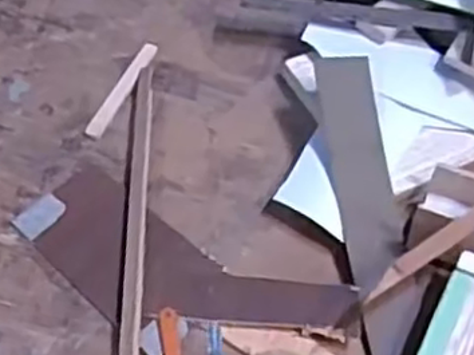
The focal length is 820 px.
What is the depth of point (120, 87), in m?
0.73
